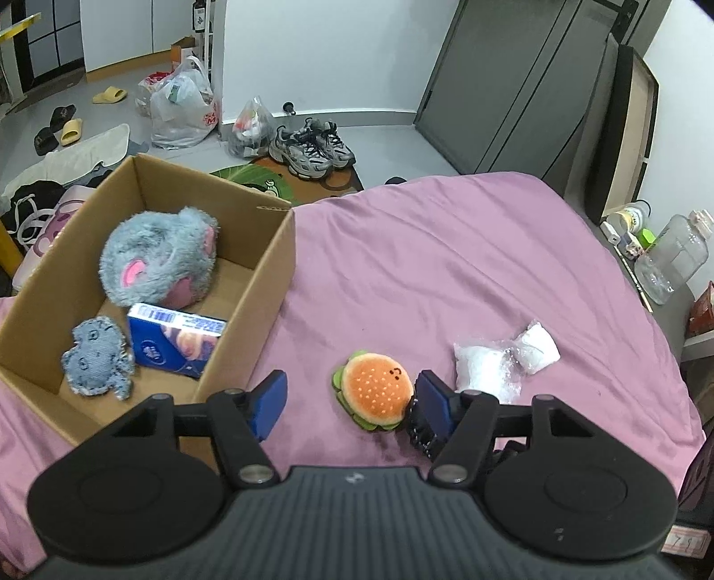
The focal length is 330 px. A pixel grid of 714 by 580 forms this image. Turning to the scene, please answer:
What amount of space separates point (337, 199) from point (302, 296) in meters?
0.13

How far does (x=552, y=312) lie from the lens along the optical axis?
1.052 feet

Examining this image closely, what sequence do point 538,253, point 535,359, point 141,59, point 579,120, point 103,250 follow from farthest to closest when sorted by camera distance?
point 141,59 > point 579,120 > point 538,253 > point 535,359 > point 103,250

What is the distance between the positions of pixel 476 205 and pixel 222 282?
31.1 cm

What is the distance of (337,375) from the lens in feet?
0.79

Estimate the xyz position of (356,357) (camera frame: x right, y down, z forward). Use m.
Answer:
(0.002, 0.043, 0.239)

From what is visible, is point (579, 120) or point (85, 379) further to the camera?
point (579, 120)

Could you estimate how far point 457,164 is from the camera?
4.160 feet

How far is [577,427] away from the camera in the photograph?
0.07 metres

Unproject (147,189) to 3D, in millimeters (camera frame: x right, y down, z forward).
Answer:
(-168, -89, 223)

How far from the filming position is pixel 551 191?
1.549 ft

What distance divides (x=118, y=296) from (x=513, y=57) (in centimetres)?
128.1

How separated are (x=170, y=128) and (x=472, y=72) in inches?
44.76

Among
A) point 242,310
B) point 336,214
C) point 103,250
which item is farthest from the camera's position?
point 336,214

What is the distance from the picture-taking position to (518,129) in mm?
949

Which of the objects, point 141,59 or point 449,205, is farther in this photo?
point 141,59

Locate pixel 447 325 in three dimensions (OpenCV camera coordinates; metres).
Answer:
(0.085, 0.024, 0.293)

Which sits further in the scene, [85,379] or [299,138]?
[299,138]

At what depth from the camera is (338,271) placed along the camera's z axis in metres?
0.30

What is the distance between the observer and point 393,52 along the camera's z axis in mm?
1032

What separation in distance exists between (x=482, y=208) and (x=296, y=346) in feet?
0.95

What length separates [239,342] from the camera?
0.602ft

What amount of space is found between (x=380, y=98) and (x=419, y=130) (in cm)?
25.7
